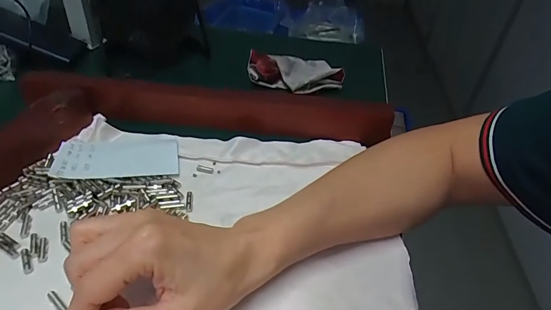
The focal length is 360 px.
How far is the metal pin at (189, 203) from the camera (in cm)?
30.5
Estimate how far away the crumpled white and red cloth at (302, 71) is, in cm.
48.3
